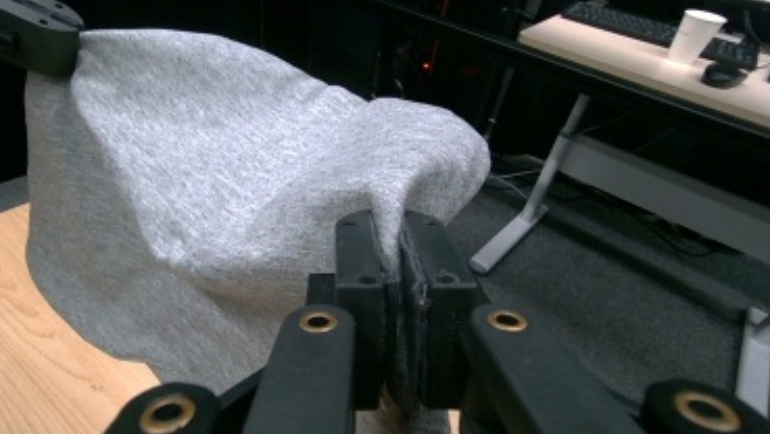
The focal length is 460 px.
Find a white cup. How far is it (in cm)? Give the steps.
Pixel: (695, 32)
Endpoints: (677, 29), (707, 43)
Size in the image = √((707 - 677)² + (43 - 29)²) = 33 px
True size ≈ 6.4 cm
Depth = focal length × true size / size in the image = 460 × 6.4 / 33 = 89.2 cm
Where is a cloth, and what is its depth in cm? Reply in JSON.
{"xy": [220, 176], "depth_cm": 18.2}
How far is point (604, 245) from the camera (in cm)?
162.1
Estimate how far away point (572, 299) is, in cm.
140.3
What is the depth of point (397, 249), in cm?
9.9
